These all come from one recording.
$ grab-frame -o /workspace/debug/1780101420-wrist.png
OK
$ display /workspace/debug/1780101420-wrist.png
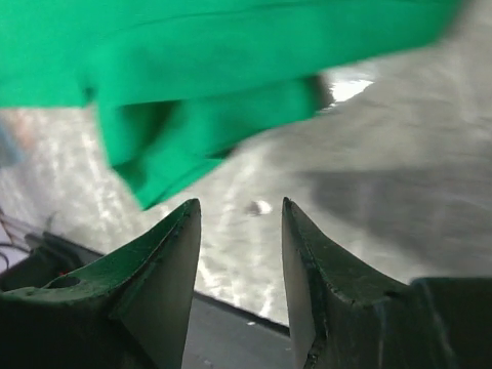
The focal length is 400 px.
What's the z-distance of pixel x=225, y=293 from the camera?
24.6 cm.
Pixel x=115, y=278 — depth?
7.9 cm.
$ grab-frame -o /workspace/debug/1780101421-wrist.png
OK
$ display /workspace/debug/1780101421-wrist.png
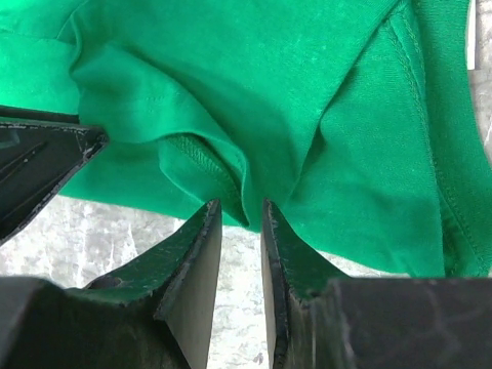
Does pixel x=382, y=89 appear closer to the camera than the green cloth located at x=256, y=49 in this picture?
Yes.
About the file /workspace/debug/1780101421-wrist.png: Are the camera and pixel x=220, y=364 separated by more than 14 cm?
Yes.
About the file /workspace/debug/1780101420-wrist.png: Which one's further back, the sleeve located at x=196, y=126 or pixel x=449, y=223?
The sleeve located at x=196, y=126.
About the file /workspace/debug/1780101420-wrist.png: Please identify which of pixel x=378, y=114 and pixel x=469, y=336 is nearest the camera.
Pixel x=469, y=336.
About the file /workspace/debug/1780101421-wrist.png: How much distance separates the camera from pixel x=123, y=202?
26.5 cm.
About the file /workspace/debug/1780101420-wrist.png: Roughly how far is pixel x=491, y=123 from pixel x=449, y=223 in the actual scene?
3.4 cm.
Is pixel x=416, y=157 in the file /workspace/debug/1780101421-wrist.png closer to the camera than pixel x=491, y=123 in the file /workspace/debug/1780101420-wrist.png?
No.
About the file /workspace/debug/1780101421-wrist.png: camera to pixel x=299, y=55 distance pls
16.4 cm.
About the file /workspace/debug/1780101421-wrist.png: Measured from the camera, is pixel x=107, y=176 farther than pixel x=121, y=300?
Yes.
